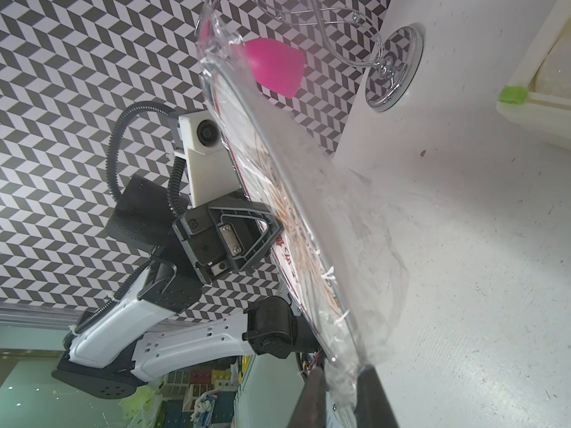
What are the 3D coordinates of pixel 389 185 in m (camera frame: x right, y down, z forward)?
(0.167, -0.042, 0.428)

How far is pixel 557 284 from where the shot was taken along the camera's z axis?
0.208 meters

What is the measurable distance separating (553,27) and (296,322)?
484 millimetres

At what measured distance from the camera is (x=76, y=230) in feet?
2.077

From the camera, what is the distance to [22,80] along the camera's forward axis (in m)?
0.526

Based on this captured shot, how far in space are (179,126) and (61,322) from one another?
661mm

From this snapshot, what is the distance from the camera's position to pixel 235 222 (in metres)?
0.257

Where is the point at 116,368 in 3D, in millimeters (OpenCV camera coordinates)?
(-258, 221, 450)

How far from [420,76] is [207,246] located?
0.407 meters

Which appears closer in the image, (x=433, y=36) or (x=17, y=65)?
(x=433, y=36)

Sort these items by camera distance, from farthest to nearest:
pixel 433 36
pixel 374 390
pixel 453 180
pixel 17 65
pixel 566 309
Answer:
pixel 17 65
pixel 433 36
pixel 453 180
pixel 566 309
pixel 374 390

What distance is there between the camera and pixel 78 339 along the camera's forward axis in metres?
0.430

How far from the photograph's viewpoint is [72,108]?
1.835ft

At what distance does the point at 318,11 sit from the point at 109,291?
762 mm

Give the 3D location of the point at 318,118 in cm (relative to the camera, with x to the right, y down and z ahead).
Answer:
(8.4, -21.7, 67.4)

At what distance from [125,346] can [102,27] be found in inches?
20.07

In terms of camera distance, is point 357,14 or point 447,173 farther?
point 357,14

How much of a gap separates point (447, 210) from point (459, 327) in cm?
12.5

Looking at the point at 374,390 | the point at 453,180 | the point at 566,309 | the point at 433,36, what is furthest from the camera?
the point at 433,36

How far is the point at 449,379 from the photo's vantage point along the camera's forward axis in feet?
0.886

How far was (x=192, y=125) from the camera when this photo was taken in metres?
0.257

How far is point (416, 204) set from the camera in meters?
0.366

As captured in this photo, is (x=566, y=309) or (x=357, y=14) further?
(x=357, y=14)
